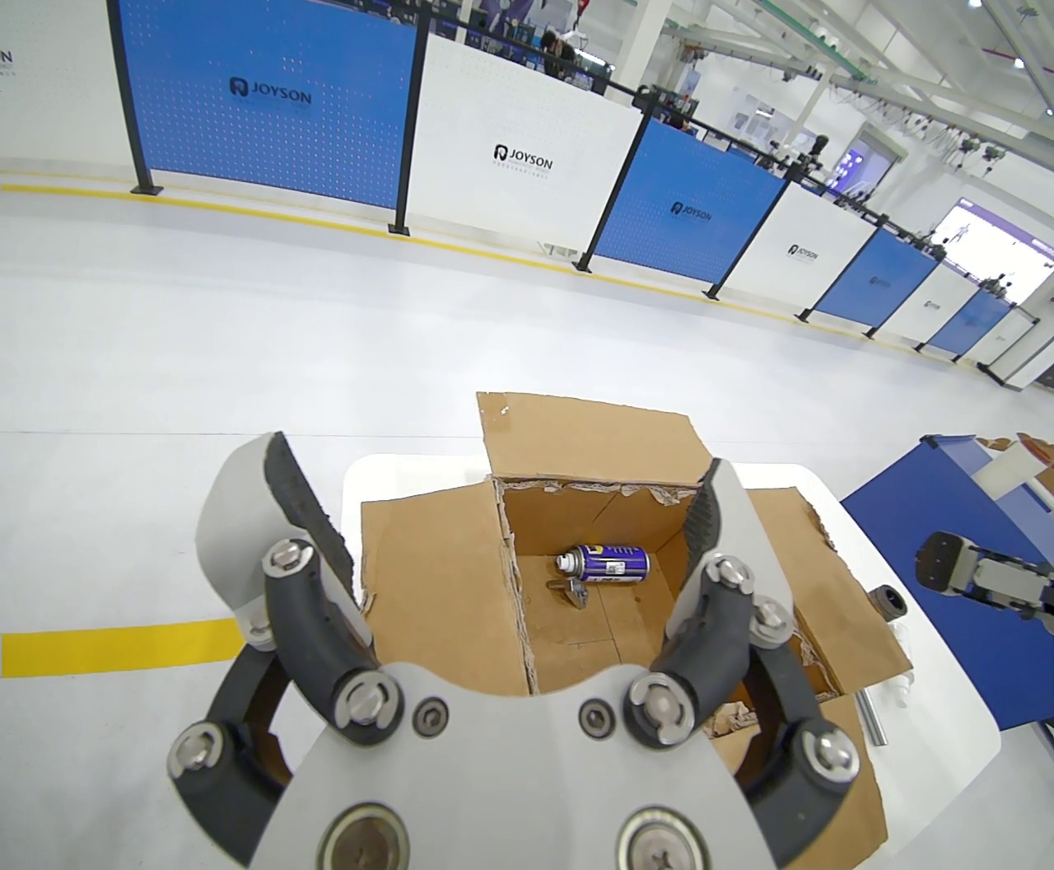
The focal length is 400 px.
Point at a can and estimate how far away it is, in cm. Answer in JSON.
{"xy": [590, 563], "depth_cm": 47.7}
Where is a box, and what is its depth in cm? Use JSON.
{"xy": [459, 569], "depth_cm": 31.4}
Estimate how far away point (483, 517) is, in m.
0.343
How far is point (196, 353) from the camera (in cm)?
144.5
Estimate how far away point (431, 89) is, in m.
2.140
